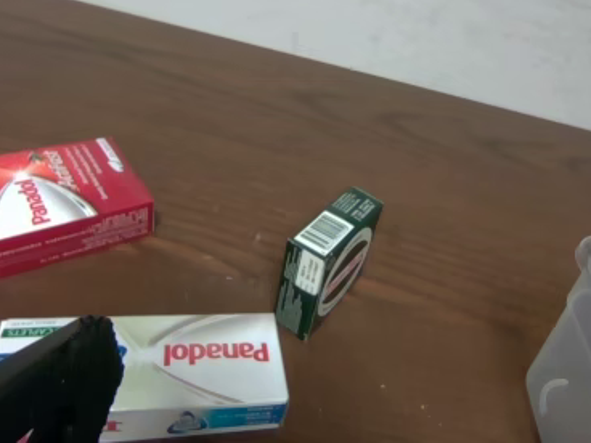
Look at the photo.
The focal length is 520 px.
<question>With col = int(2 * x / width), which index would the white box seen at column 206, row 376 get, column 1 or column 0?</question>
<answer>column 0</answer>
<question>To centre the red box seen at column 55, row 199 in the photo, should the red box seen at column 55, row 199 be slid right or left, as seen from the camera?</question>
<answer>right</answer>
